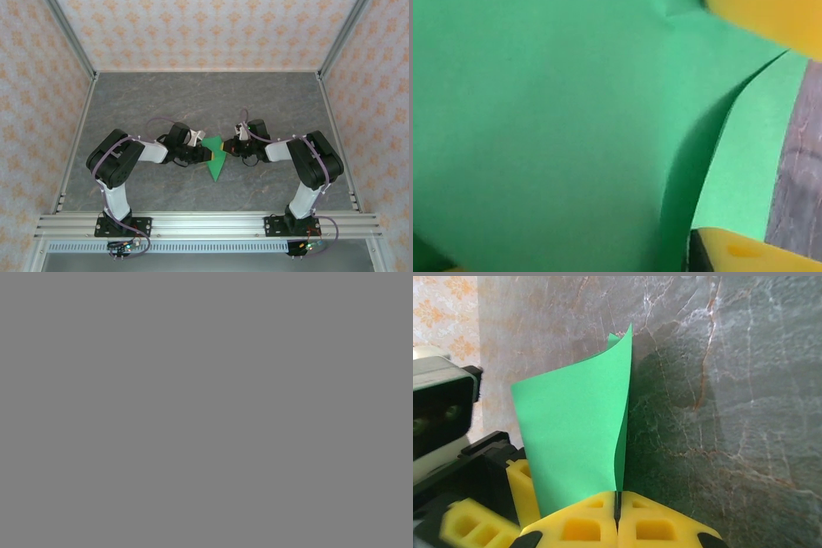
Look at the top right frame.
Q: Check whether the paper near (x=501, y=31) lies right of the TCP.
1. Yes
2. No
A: 2. No
